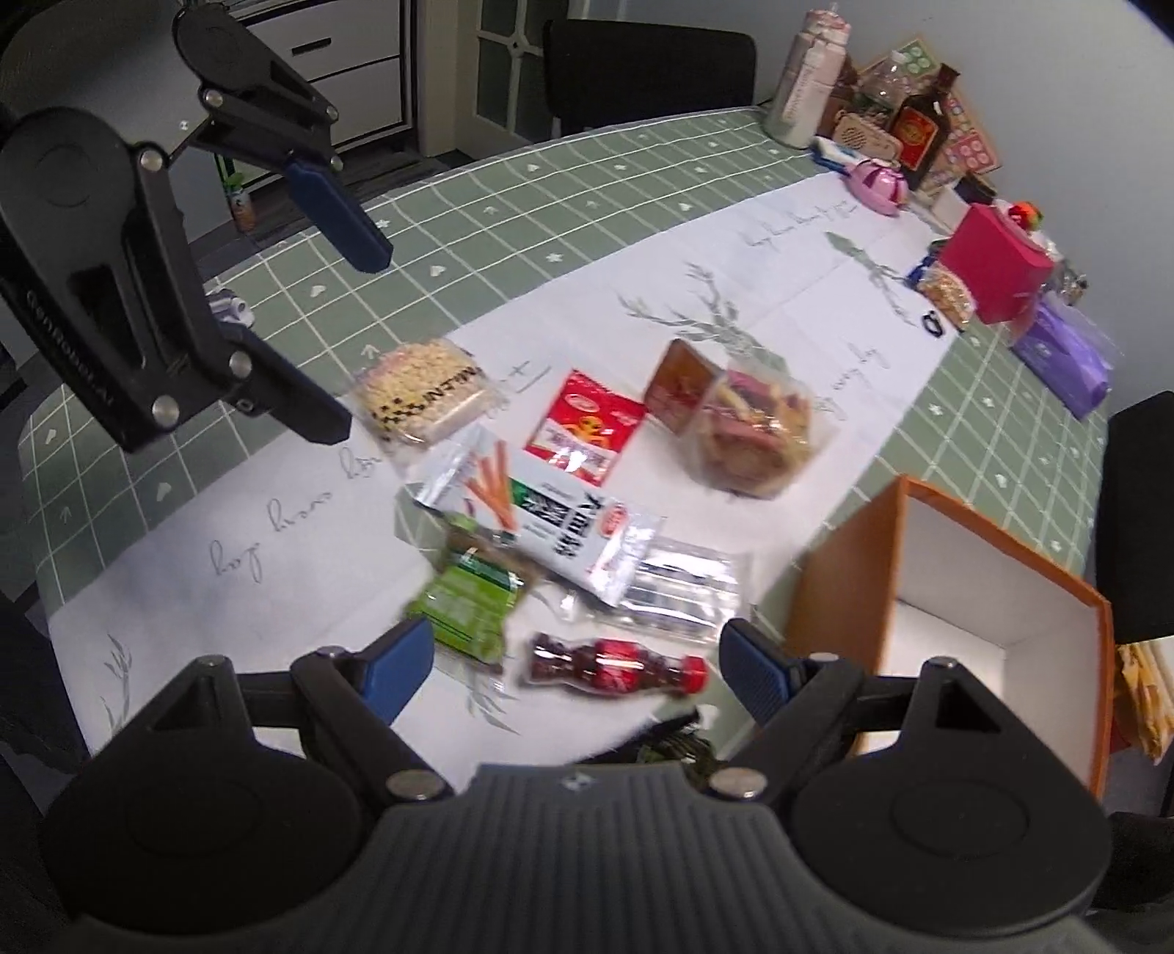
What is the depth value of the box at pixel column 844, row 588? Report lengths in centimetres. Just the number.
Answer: 27.3
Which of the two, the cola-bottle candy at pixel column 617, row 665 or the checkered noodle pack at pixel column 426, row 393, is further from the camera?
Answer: checkered noodle pack
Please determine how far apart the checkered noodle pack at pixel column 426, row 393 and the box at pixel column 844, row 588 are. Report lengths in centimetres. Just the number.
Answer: 28.5
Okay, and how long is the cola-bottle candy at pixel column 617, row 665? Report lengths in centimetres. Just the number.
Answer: 9.9
